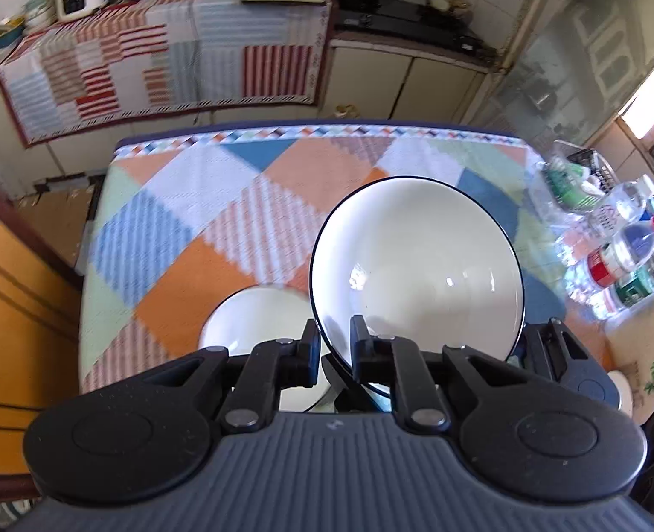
nearer the camera, the spot at pixel 579,92 or the spot at pixel 166,154:
The spot at pixel 166,154
nearer the camera, the spot at pixel 300,373 or the table seen at 251,226:
The spot at pixel 300,373
nearer the camera, the spot at pixel 308,65 or the spot at pixel 189,239:
The spot at pixel 189,239
nearer the camera, the spot at pixel 216,41 or the spot at pixel 464,382:
The spot at pixel 464,382
spatial distance the table seen at 251,226 to the spot at pixel 216,41:
0.901 m
